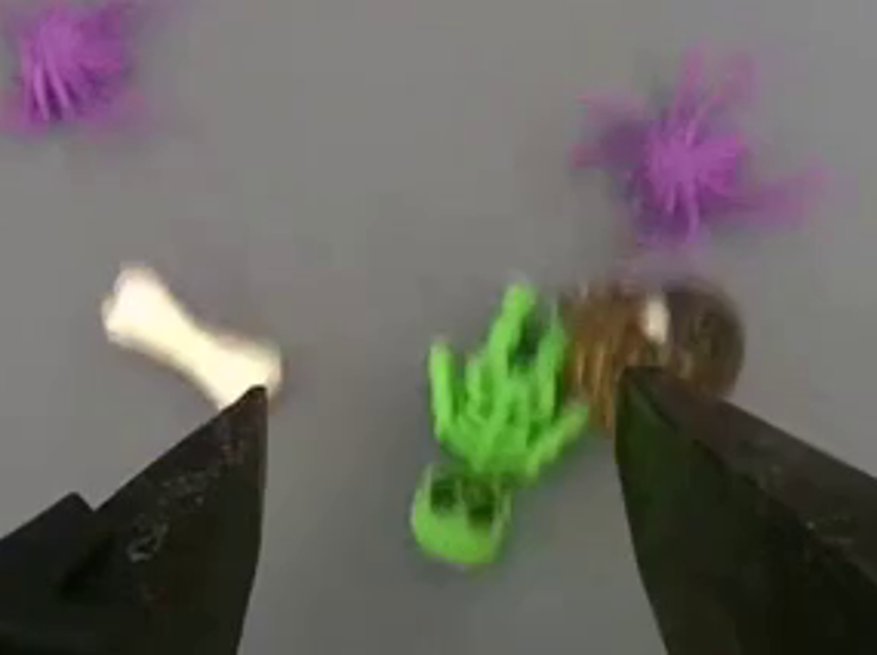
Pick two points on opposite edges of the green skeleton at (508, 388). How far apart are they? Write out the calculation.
Actual size ≈ 3.5 cm
Edges: (490, 561), (520, 283)
Apparent size = √((520 - 490)² + (561 - 283)²) = 280 px
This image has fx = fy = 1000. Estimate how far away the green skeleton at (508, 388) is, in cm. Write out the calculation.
Depth = focal length × actual size / apparent size = 1000 × 3.5 / 280 = 12.5 cm
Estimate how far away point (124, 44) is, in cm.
15.0
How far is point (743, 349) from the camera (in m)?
0.131
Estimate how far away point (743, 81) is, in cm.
14.4
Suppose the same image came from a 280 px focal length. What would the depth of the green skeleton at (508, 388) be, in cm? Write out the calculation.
Depth = focal length × actual size / apparent size = 280 × 3.5 / 280 = 3.5 cm
